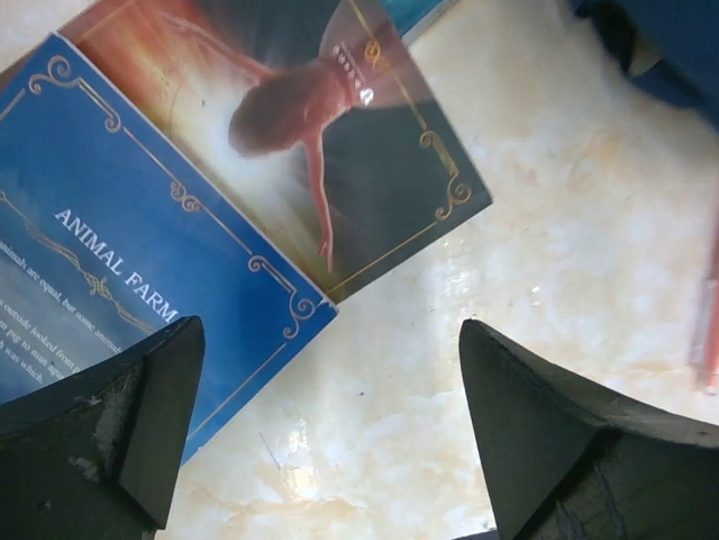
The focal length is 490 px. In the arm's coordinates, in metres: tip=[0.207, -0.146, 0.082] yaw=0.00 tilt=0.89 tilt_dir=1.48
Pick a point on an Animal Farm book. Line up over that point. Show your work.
Animal Farm book: at (67, 280)
Where the gripper would land: (315, 321)
Error right in the image ≈ -0.094 m
Error up in the image ≈ 0.015 m
Image right, in the arm's axes = (cos(yaw), sin(yaw)) = (cos(0.00), sin(0.00)) = (1.000, 0.000)
Image up, in the arm's axes = (-sin(yaw), cos(yaw)) = (0.000, 1.000)
Move = error right × image right + error up × image up = -0.094 × (1.000, 0.000) + 0.015 × (0.000, 1.000) = (-0.094, 0.015) m
New position = tip + move = (0.207, -0.146) + (-0.094, 0.015) = (0.113, -0.131) m
Length of the move = √((-0.094)² + 0.015²) = 0.095 m
Lined up before moving (within 0.02 m)? 0.095 ≥ 0.02, so no
